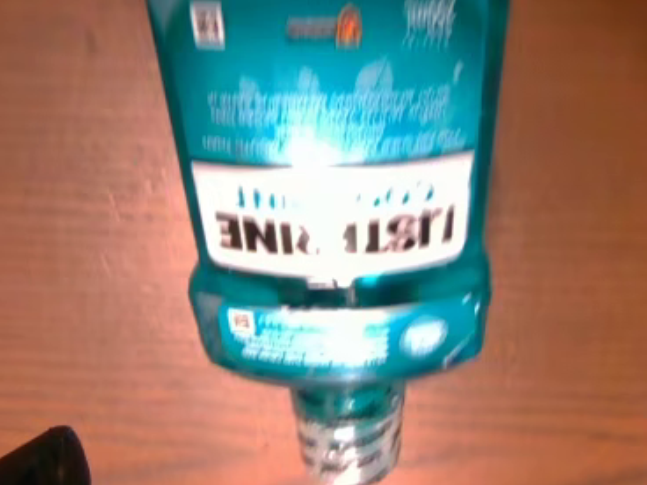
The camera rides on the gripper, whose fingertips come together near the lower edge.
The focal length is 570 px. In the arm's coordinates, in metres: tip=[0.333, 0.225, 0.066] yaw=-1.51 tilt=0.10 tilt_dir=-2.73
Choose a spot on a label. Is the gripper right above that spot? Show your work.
Label: pixel (336, 224)
Where the gripper would land: (352, 346)
Error right in the picture ≈ -0.002 m
Error up in the picture ≈ 0.028 m
Picture right, in the arm's axes = (cos(yaw), sin(yaw)) = (cos(-1.51), sin(-1.51)) = (0.061, -0.998)
Picture up, in the arm's axes = (-sin(yaw), cos(yaw)) = (0.998, 0.061)
Move = error right × picture right + error up × picture up = -0.002 × (0.061, -0.998) + 0.028 × (0.998, 0.061) = (0.028, 0.004) m
Target = tip + move = (0.333, 0.225) + (0.028, 0.004) = (0.361, 0.229) m
Length of the move = √(0.028² + 0.004²) = 0.028 m
Lined up (within 0.02 m)? 0.028 ≥ 0.02, so no
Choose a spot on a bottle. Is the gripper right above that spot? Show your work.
Bottle: pixel (329, 37)
Where the gripper would land: (352, 346)
Error right in the picture ≈ -0.003 m
Error up in the picture ≈ 0.062 m
Picture right, in the arm's axes = (cos(yaw), sin(yaw)) = (cos(-1.51), sin(-1.51)) = (0.061, -0.998)
Picture up, in the arm's axes = (-sin(yaw), cos(yaw)) = (0.998, 0.061)
Move = error right × picture right + error up × picture up = -0.003 × (0.061, -0.998) + 0.062 × (0.998, 0.061) = (0.062, 0.007) m
Target = tip + move = (0.333, 0.225) + (0.062, 0.007) = (0.395, 0.232) m
Length of the move = √(0.062² + 0.007²) = 0.062 m
Lined up (within 0.02 m)? 0.062 ≥ 0.02, so no
